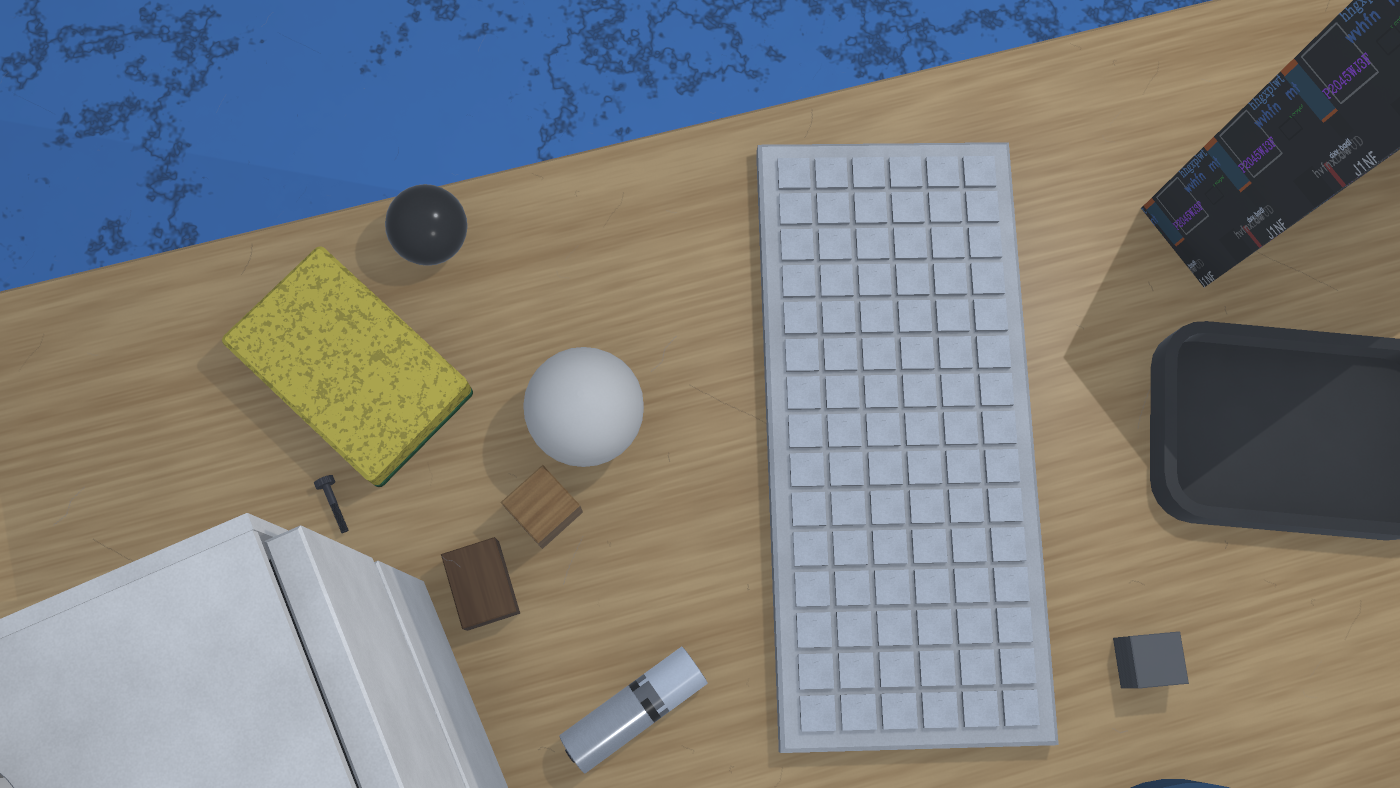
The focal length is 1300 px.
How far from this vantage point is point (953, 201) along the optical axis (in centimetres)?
66.0

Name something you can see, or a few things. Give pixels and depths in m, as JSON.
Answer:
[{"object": "ball", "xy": [426, 224], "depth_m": 0.625}, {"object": "block", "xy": [542, 506], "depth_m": 0.610}]

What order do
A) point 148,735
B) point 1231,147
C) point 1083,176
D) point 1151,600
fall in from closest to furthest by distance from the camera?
point 148,735 < point 1231,147 < point 1151,600 < point 1083,176

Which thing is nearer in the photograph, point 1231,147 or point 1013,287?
point 1231,147

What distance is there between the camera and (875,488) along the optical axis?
2.066 ft

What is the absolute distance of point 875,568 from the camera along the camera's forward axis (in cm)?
62.1

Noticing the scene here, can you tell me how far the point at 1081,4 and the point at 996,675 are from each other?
121.7 centimetres

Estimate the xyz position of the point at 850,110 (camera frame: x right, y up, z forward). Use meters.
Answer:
(0.079, 0.149, 0.687)

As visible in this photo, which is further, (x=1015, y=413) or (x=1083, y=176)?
(x=1083, y=176)

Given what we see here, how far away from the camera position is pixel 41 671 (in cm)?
38.2

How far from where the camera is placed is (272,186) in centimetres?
152.1

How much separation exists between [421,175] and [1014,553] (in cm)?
107.9

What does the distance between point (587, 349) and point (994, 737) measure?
0.26m

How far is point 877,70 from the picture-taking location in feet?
5.19

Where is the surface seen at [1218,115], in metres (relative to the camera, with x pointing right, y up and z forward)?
(0.276, 0.148, 0.694)

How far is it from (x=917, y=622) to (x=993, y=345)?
0.14m

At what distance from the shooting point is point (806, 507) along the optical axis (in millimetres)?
623

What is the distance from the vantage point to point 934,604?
2.029 feet
